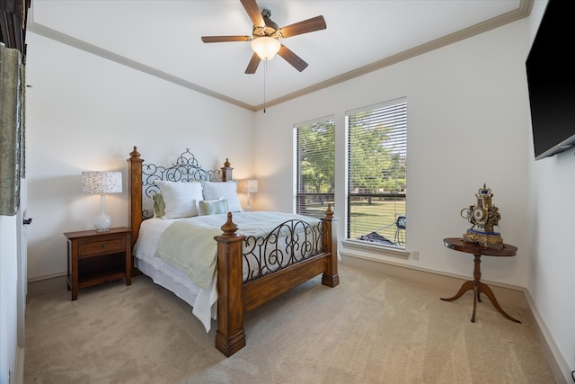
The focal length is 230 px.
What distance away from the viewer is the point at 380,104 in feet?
10.4

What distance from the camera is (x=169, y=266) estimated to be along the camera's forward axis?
2.29 meters

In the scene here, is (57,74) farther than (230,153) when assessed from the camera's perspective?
No

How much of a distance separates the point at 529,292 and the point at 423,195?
124 centimetres

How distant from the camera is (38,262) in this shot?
98.2 inches

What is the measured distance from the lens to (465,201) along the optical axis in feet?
8.35

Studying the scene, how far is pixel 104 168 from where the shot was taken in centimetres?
296

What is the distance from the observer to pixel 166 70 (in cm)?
335

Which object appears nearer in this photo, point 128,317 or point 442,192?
point 128,317

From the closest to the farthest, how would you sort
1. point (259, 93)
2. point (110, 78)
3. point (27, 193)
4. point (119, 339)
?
point (119, 339), point (27, 193), point (110, 78), point (259, 93)

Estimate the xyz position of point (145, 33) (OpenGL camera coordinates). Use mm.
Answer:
(-1566, 1739, -2582)

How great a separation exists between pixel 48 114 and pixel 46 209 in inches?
40.5

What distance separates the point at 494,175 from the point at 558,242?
1.07 metres

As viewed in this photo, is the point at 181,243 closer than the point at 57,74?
Yes

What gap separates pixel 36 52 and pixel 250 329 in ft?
11.6

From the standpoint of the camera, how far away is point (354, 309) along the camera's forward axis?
2.20 m

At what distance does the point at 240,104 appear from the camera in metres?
4.54

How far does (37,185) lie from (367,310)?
3.60 meters

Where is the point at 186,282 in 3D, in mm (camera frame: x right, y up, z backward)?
(-872, -783, -2025)

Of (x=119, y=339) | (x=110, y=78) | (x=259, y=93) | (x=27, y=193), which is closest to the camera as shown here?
(x=119, y=339)

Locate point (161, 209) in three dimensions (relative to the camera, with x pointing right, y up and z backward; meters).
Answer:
(-1.63, -0.22, -3.04)

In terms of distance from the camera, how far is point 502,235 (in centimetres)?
234

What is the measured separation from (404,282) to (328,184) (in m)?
1.75
